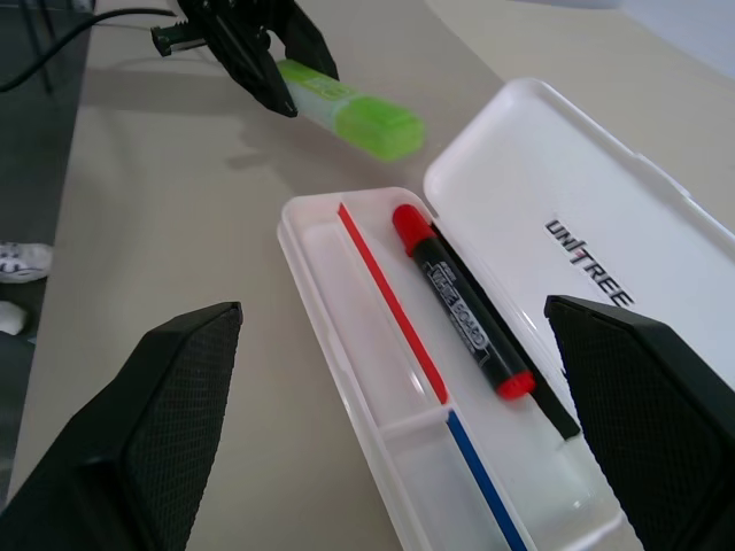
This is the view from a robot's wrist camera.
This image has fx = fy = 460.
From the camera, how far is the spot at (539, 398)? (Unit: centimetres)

22

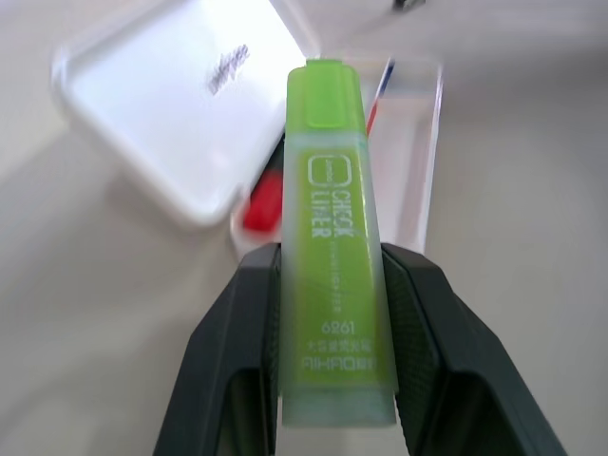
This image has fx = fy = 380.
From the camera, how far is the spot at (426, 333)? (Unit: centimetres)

6

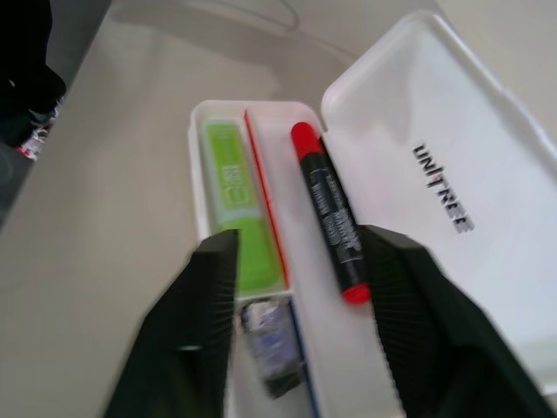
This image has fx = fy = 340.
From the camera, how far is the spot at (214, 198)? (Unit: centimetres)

19

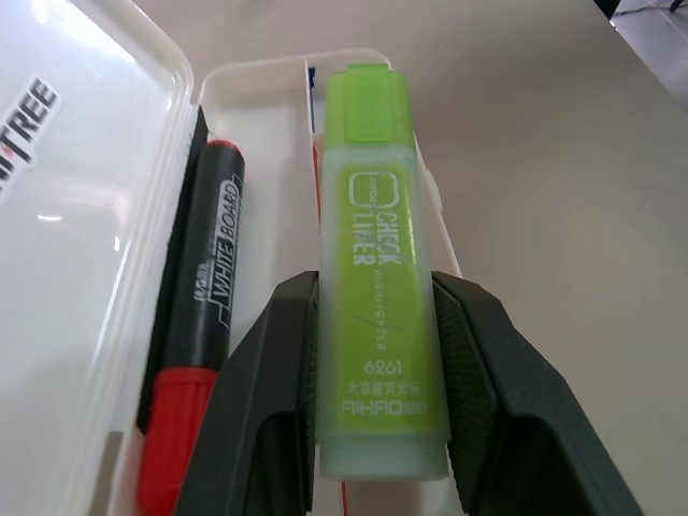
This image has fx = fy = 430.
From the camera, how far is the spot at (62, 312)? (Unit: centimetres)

10

